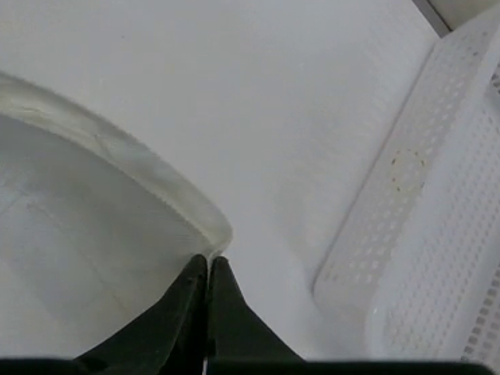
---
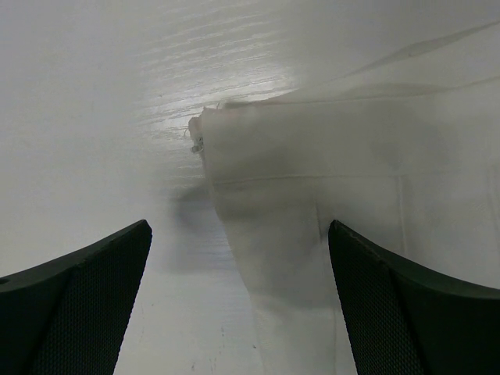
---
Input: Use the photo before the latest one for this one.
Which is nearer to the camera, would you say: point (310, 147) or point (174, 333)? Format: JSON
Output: {"estimate": "point (174, 333)"}
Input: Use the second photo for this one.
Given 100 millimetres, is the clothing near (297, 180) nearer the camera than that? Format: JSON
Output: {"estimate": false}
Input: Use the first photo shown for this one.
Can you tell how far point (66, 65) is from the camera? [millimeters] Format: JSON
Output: {"estimate_mm": 313}
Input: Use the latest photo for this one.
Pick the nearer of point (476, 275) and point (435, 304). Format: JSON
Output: {"estimate": "point (435, 304)"}
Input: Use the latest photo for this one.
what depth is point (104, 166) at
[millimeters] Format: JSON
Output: {"estimate_mm": 169}
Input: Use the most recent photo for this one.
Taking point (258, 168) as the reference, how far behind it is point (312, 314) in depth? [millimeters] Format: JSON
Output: {"estimate_mm": 24}
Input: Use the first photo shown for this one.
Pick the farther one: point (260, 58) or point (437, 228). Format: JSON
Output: {"estimate": "point (437, 228)"}
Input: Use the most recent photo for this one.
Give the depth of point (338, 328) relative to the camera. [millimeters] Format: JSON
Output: {"estimate_mm": 173}
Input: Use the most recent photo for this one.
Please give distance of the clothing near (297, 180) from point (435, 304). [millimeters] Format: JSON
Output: {"estimate_mm": 92}
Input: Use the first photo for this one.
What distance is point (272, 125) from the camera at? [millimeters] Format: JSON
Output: {"estimate_mm": 399}
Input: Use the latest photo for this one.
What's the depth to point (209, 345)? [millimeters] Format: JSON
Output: {"estimate_mm": 198}
